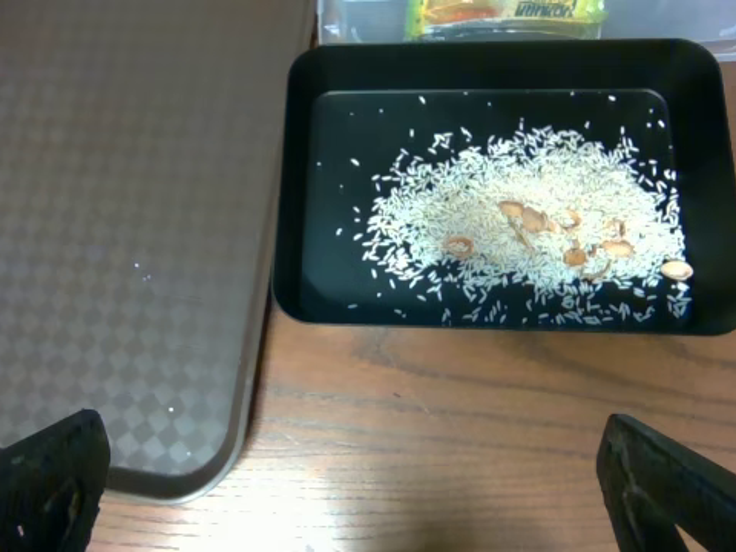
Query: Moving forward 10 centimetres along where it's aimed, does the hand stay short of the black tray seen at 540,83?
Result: yes
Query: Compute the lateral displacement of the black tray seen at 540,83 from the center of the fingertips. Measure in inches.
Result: Best guess: 5.2 inches to the right.
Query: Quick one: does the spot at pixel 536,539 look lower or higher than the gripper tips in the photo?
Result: The spot at pixel 536,539 is lower in the photo.
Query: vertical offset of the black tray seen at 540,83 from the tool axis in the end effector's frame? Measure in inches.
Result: Shift 1.9 inches up.
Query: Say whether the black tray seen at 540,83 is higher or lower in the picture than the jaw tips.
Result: The black tray seen at 540,83 is higher in the picture.
